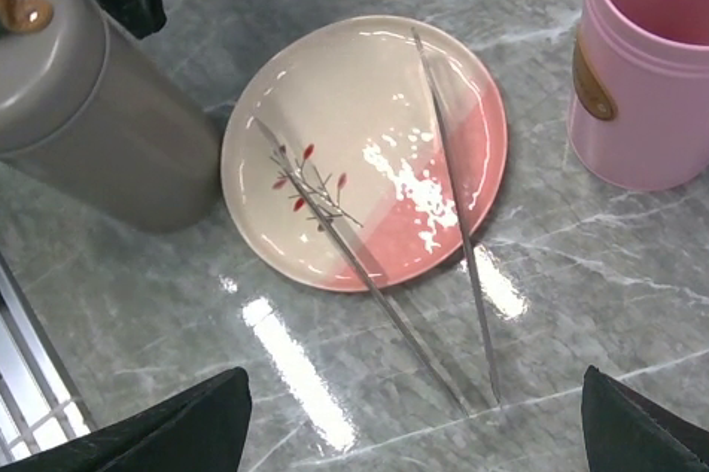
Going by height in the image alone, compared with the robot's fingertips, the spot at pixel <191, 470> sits lower.
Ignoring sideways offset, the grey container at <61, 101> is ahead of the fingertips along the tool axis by 18.5 centimetres.
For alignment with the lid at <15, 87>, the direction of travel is left.
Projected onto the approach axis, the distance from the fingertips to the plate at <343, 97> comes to 31.7 centimetres.
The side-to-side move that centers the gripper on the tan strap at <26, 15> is 20.1 centimetres to the left.
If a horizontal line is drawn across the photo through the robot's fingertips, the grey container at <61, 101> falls above it.
